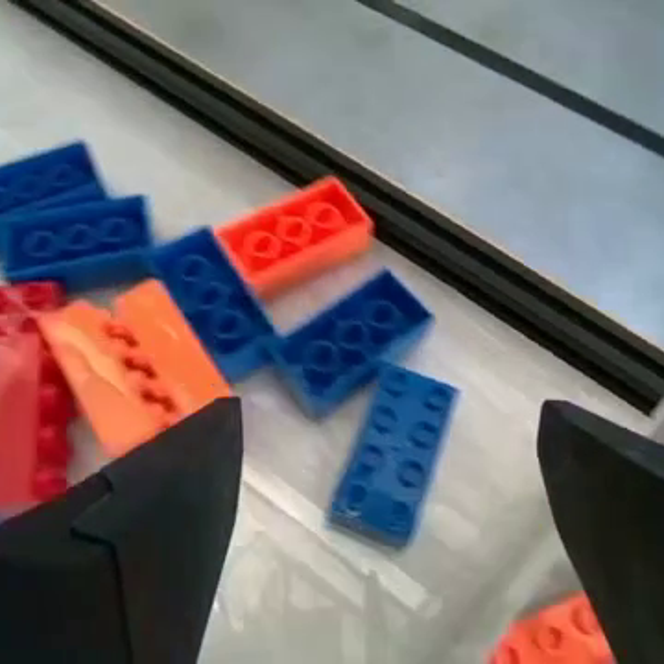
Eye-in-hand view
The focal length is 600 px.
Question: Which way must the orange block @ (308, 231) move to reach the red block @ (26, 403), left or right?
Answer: Left.

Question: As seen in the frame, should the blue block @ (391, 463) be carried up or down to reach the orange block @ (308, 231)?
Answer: Up.

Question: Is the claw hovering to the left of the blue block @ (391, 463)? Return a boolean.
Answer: True

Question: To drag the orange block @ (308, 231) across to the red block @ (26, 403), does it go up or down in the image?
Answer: Down.

